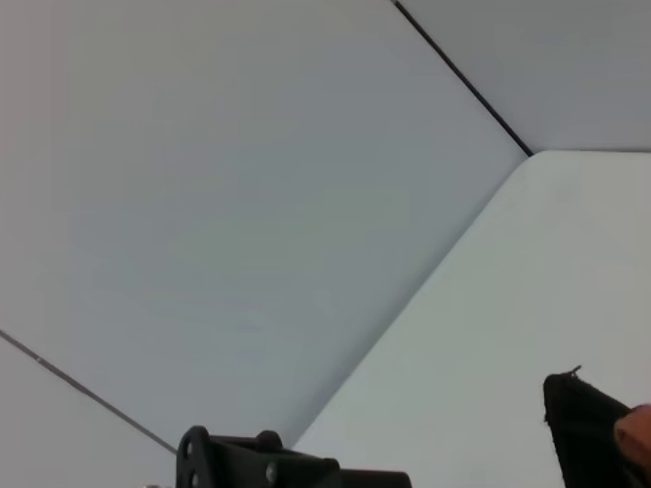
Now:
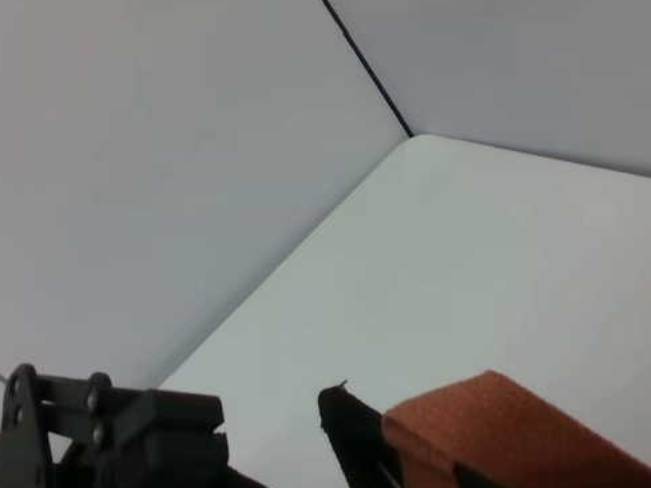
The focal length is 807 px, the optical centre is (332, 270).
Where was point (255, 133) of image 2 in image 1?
[371, 174]
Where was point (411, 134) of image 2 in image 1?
[530, 153]
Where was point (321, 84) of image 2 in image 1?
[431, 117]
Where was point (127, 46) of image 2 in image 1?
[239, 108]
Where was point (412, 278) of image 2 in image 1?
[547, 299]
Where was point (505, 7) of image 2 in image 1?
[609, 2]
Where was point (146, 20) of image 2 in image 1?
[253, 81]
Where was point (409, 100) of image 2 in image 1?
[524, 118]
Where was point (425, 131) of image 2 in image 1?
[545, 148]
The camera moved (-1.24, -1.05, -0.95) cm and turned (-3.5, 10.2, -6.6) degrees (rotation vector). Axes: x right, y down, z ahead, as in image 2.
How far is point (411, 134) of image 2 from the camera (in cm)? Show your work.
Same point in image 1: (530, 153)
Lens distortion: small
Without the rotation = (530, 153) rotated by (3.5, -10.2, 6.6) degrees = (399, 121)
Shift in y = 121 − 134 = -13 px
Pixels from centre = 121 − 270 = -149 px
Depth = (focal length × move down − pixels from centre × move ahead) ÷ shift = (807 × (-1.05) − (-149) × (-0.95)) ÷ (-13) = (-847.35 − 141.55) ÷ (-13) = -988.9 ÷ (-13) = 76.1 cm
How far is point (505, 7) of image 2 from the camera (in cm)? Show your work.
Same point in image 1: (609, 2)
Lens distortion: small
Without the rotation = (609, 2) rotated by (3.5, -10.2, 6.6) degrees = (491, -15)
Shift in y = -15 − 7 = -22 px
Pixels from centre = -15 − 270 = -285 px
Depth = (focal length × move down − pixels from centre × move ahead) ÷ shift = (807 × (-1.05) − (-285) × (-0.95)) ÷ (-22) = (-847.35 − 270.75) ÷ (-22) = -1118.1 ÷ (-22) = 50.8 cm
